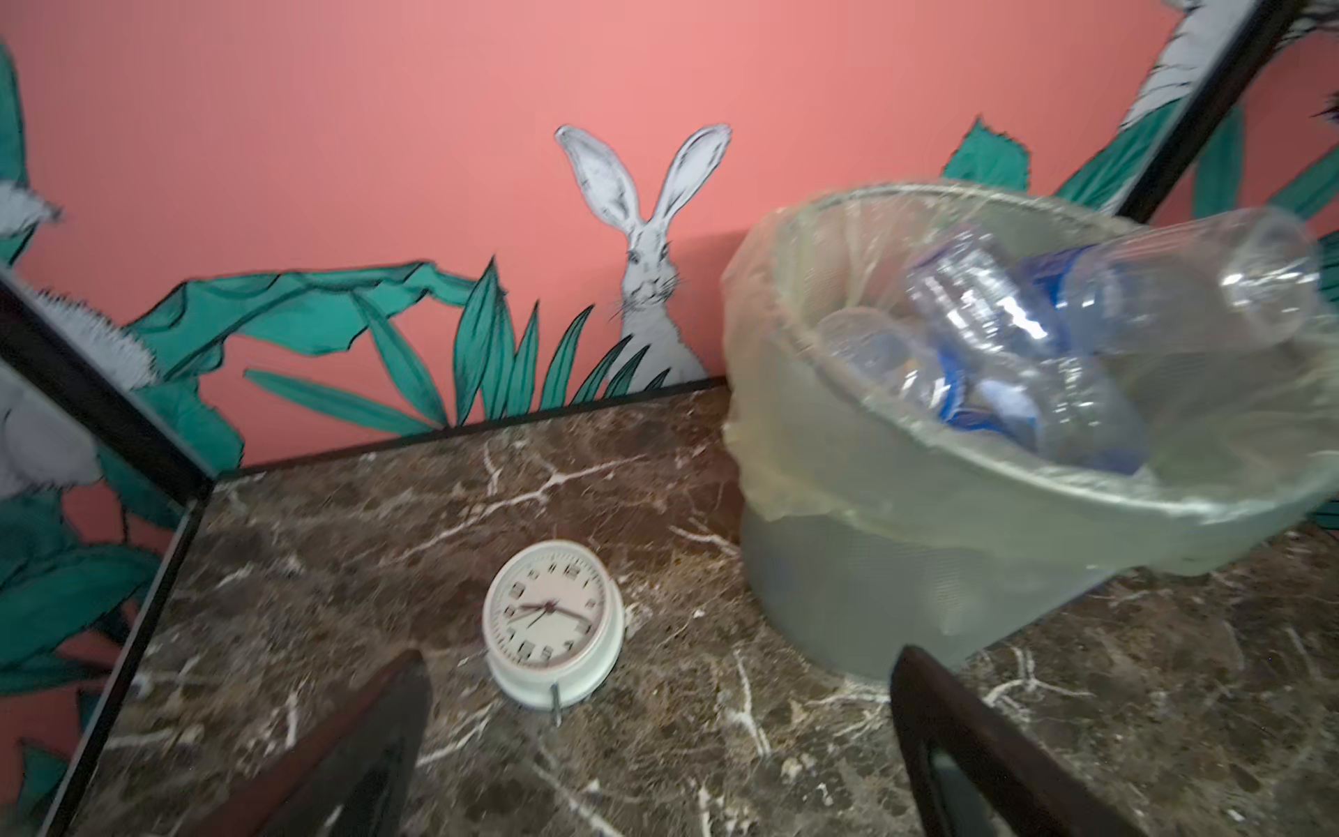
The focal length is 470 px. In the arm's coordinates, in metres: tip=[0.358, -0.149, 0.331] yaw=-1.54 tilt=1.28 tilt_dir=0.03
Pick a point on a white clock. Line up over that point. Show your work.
White clock: at (555, 620)
Going straight down, the gripper lands: below the image
Error right in the image ≈ -0.071 m
Error up in the image ≈ 0.128 m
Image right, in the arm's axes = (cos(yaw), sin(yaw)) = (cos(-1.54), sin(-1.54)) = (0.031, -1.000)
Image up, in the arm's axes = (-sin(yaw), cos(yaw)) = (1.000, 0.031)
Move = error right × image right + error up × image up = -0.071 × (0.031, -1.000) + 0.128 × (1.000, 0.031) = (0.126, 0.075) m
Target = tip + move = (0.358, -0.149) + (0.126, 0.075) = (0.484, -0.074) m
Length of the move = √(0.126² + 0.075²) = 0.147 m
Lined up already (within 0.02 m)? 0.147 ≥ 0.02, so no
